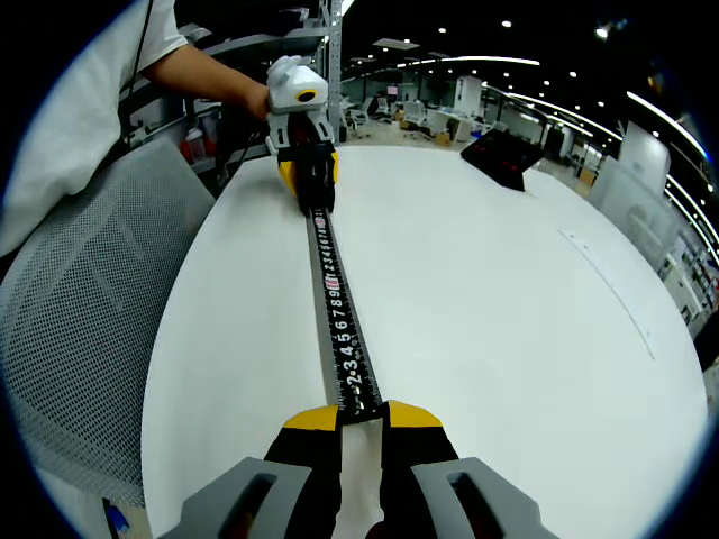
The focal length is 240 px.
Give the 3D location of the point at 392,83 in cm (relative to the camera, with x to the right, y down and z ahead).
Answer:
(69.1, -473.4, 406.7)

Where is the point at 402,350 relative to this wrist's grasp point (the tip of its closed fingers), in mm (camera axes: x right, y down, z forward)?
(24, -15, 36)

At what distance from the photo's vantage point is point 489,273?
0.223 m

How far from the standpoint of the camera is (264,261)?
0.218 metres

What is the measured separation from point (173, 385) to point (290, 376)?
0.315ft

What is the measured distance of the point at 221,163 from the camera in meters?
0.881

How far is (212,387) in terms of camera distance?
0.128 meters

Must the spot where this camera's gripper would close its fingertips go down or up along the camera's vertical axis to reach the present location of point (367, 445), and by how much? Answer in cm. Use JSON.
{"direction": "down", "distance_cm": 3.1}

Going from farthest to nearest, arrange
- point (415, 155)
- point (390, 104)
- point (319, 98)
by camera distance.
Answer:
point (390, 104), point (415, 155), point (319, 98)

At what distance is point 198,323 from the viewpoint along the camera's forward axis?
16.2cm

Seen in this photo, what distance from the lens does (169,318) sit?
0.529 ft

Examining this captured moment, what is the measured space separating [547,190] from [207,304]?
79.6 centimetres

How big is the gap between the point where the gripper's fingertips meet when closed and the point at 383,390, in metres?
0.018

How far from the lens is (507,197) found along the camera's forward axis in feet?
1.262

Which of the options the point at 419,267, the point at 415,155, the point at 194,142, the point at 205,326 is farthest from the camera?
the point at 194,142

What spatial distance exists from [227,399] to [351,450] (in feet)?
0.282

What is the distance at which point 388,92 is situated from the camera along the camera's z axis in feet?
13.841

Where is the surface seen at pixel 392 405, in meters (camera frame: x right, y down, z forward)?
(0.014, 0.056, 0.100)

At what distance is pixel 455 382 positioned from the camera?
14.5 cm

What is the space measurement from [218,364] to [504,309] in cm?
24.3

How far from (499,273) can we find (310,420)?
228mm

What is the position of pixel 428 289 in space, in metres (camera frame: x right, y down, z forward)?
(0.057, 0.004, 0.203)

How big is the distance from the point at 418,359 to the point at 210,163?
3.900ft

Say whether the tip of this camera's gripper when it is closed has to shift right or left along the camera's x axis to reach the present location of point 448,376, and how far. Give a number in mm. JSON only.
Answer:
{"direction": "right", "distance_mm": 55}

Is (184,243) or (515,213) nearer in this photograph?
(184,243)

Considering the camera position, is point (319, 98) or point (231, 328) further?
point (319, 98)
